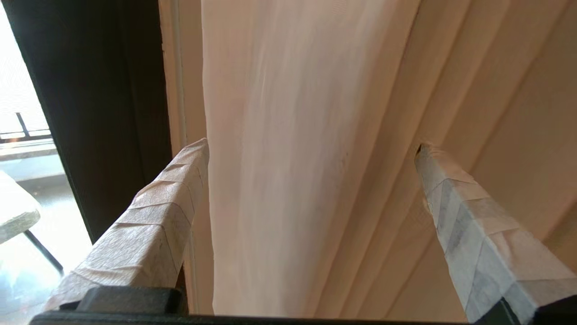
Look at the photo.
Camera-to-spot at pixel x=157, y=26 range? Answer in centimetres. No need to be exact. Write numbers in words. thirty-two centimetres
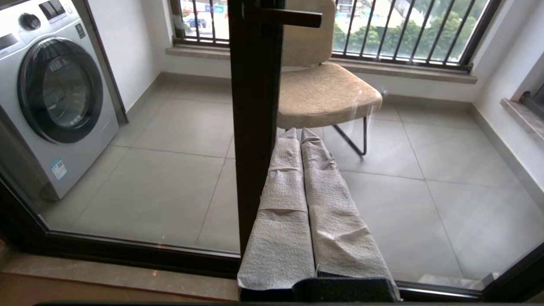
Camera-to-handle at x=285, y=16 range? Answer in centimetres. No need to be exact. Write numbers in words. forty-one centimetres
